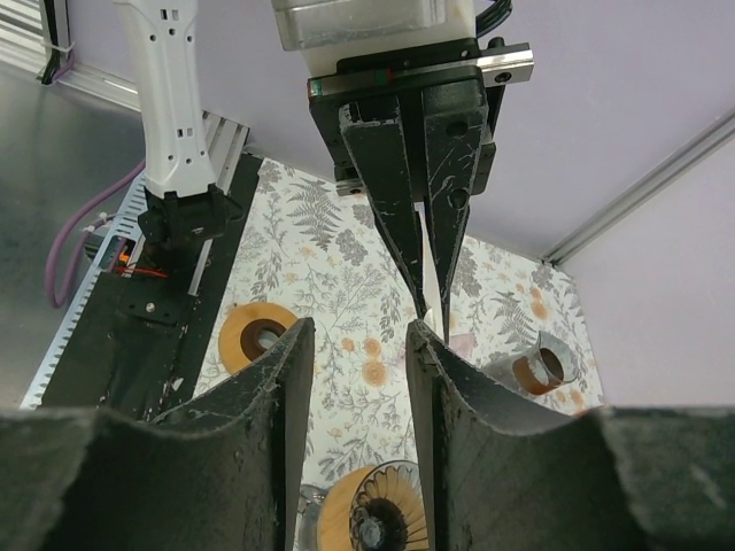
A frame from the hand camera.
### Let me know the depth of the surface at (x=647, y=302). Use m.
0.813

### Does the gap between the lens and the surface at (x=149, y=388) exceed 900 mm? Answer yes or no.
no

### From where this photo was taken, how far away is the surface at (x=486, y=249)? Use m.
0.915

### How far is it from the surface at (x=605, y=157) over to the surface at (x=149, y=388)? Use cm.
83.4

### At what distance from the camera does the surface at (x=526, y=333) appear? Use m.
0.834

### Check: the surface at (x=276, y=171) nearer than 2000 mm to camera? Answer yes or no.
yes

